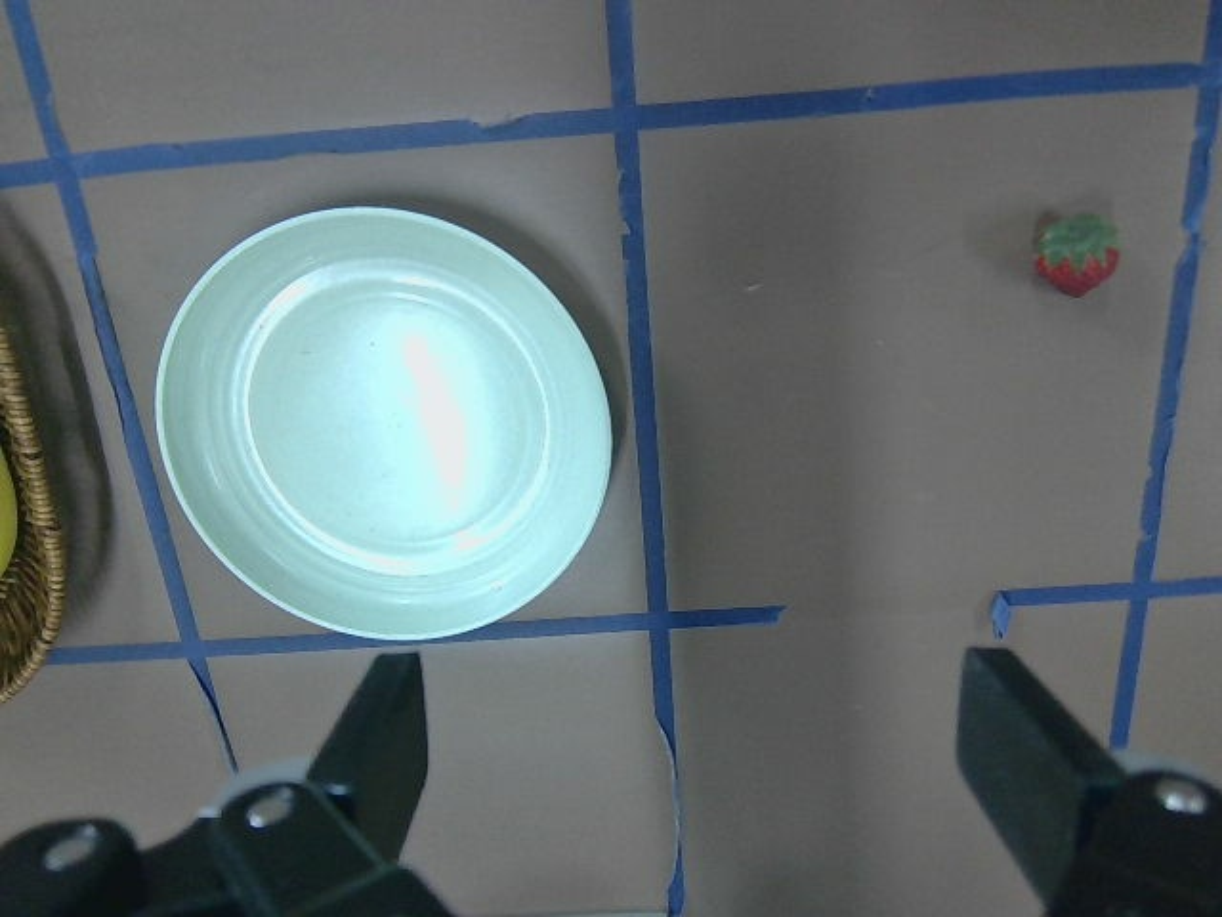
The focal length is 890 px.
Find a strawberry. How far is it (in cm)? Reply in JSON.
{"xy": [1075, 247], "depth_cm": 35.7}
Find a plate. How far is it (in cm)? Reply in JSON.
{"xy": [384, 425], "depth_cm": 40.6}
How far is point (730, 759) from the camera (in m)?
0.476
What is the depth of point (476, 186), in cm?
37.5
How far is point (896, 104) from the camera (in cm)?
36.3
